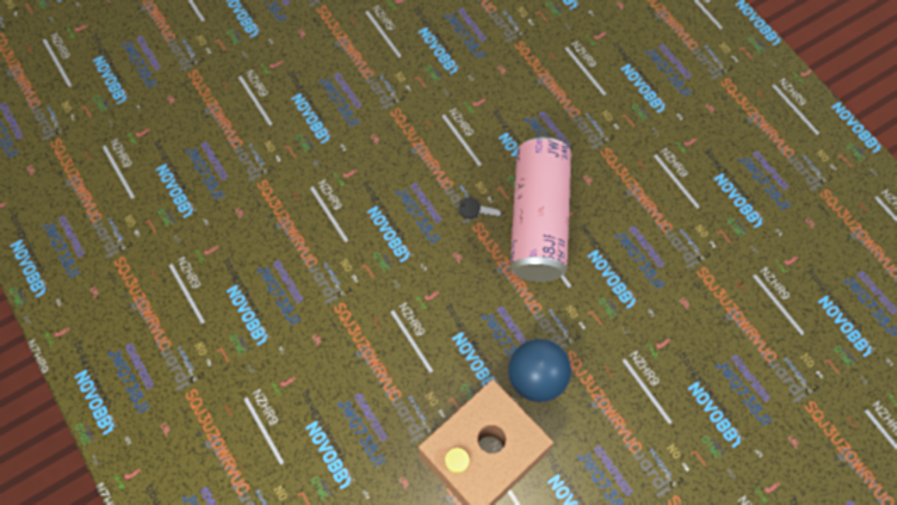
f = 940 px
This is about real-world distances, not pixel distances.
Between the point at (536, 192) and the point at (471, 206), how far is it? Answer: Approximately 7.8 cm
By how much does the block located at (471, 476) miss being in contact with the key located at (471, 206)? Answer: Approximately 17.8 cm
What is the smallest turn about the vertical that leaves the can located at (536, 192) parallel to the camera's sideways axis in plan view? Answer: Approximately 85°
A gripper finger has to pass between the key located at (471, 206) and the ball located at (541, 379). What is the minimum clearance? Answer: Approximately 14.3 cm
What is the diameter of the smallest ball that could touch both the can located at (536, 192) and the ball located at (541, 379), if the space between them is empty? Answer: Approximately 6.7 cm
